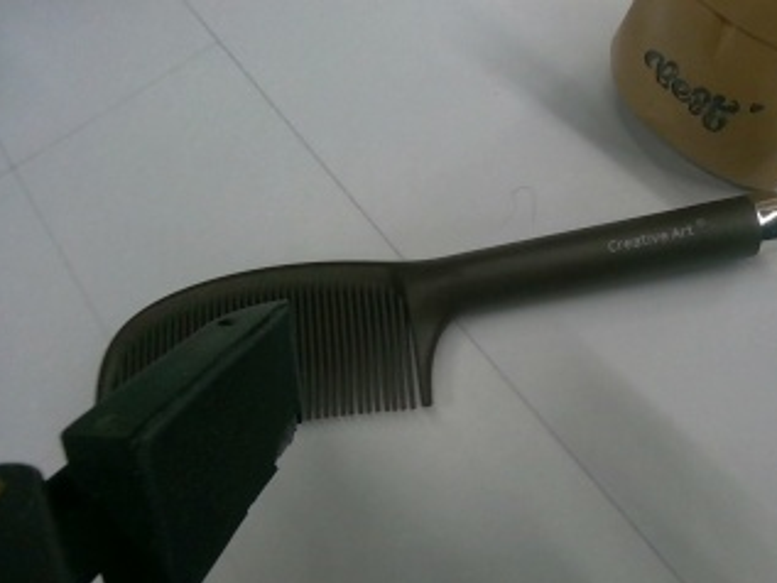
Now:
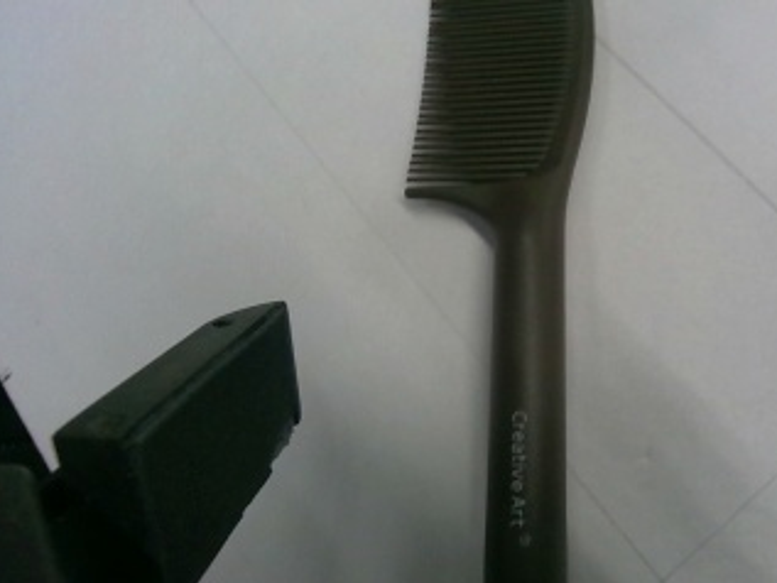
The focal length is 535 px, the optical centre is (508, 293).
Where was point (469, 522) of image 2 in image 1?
out of view
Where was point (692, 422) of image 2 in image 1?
out of view
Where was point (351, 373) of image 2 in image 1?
out of view
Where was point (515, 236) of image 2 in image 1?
moved
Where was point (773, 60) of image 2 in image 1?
[658, 375]
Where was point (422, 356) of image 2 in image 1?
out of view
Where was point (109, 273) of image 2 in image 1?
out of view
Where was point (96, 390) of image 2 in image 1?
out of view
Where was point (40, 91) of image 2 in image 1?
out of view
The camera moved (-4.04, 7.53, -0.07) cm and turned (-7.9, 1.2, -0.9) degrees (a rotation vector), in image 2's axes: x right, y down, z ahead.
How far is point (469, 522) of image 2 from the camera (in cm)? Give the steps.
Same point in image 1: out of view, so can't triangulate
Depth ≈ 13.7 cm
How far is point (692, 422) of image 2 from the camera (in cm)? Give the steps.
Same point in image 1: out of view, so can't triangulate
Depth ≈ 14.0 cm
